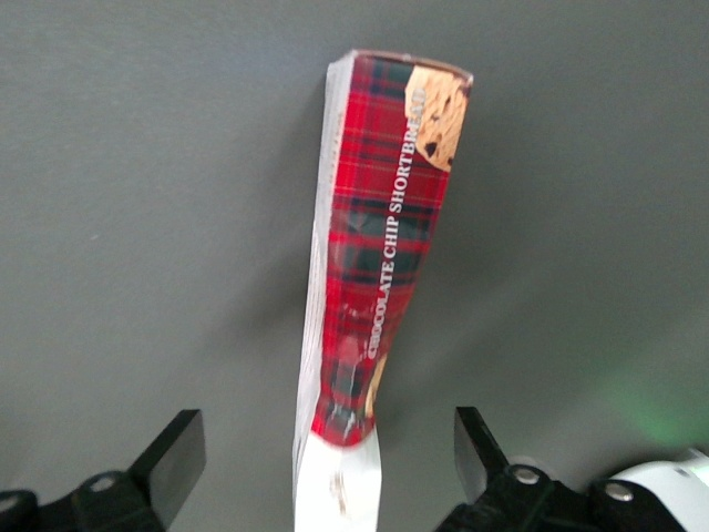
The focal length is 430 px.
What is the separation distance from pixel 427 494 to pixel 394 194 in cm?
29.2

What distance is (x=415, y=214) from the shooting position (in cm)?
15.7

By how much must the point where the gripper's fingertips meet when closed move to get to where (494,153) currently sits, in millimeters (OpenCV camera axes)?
(90, -119, 79)

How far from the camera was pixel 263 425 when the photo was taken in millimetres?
288

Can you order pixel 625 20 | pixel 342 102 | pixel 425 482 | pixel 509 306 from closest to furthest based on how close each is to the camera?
1. pixel 342 102
2. pixel 625 20
3. pixel 509 306
4. pixel 425 482

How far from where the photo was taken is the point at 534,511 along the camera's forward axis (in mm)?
91

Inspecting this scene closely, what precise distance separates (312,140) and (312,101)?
0.018 meters

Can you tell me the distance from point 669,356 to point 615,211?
15.2 centimetres

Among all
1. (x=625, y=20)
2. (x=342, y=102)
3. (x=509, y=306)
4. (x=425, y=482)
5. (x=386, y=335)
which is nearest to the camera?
(x=342, y=102)

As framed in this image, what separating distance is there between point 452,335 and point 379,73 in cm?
19.7

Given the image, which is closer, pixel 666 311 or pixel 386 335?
pixel 386 335

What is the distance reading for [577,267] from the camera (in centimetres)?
29.1

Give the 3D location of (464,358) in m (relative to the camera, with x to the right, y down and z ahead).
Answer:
(0.076, 0.061, 0.304)

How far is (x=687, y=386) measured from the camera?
14.25 inches

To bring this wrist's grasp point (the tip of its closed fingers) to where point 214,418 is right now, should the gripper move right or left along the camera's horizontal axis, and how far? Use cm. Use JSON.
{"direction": "left", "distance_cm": 8.1}

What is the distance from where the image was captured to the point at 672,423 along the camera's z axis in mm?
377

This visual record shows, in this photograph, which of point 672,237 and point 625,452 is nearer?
point 672,237

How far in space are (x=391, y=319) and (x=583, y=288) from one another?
0.189 metres

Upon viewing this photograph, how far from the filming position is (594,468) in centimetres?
37.3

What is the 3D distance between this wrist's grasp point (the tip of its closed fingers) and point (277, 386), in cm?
12.3

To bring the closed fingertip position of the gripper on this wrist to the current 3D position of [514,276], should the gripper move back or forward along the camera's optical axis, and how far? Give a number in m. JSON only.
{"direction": "forward", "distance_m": 0.120}

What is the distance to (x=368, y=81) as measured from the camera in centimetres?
14.1

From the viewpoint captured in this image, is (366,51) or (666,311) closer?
(366,51)

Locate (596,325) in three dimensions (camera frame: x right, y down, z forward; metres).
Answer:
(0.177, 0.040, 0.316)

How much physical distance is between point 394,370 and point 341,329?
0.133 meters

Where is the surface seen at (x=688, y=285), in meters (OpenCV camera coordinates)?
(0.245, 0.010, 0.316)

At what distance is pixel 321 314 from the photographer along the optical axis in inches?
7.30
